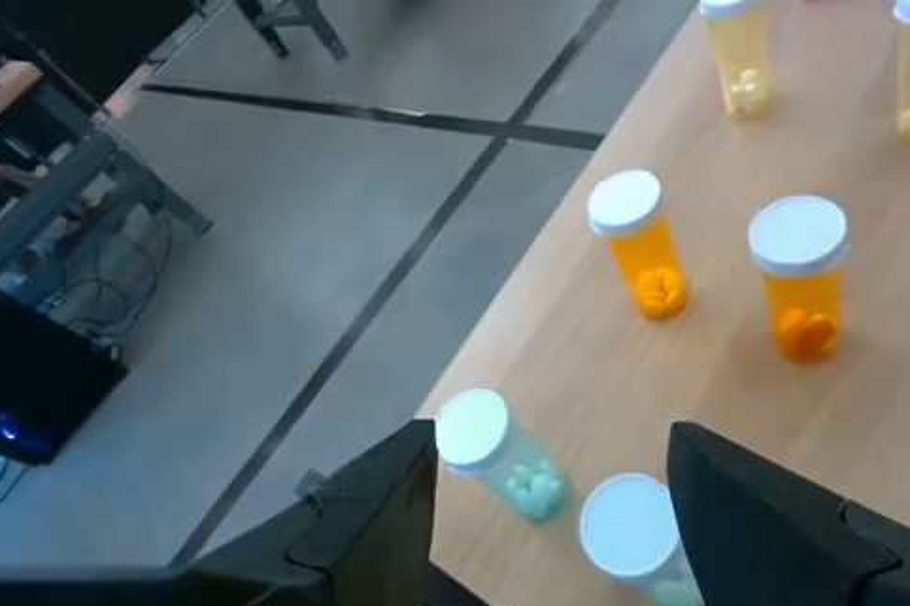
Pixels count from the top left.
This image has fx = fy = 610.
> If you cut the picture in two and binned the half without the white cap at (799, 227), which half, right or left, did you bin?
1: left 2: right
1
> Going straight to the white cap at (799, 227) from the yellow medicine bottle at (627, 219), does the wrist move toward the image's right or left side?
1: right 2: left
1
